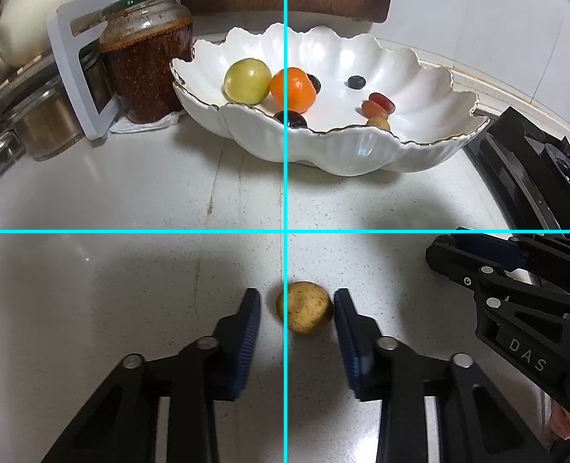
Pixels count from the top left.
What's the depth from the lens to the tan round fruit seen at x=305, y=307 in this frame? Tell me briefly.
Roughly 4.4 inches from the viewpoint.
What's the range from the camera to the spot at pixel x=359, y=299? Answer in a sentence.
I'd say 5.4 inches.
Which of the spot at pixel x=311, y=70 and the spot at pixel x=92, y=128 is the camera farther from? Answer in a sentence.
The spot at pixel x=311, y=70 is the farther one.
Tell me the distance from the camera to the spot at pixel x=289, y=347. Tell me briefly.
4.8 inches.
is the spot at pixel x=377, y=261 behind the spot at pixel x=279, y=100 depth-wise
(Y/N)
N
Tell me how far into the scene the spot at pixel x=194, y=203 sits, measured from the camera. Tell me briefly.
Somewhere near 6.9 inches.
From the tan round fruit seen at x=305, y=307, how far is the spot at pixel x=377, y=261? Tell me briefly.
Close to 2.5 inches.
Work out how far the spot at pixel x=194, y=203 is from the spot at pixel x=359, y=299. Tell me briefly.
Around 5.0 inches.
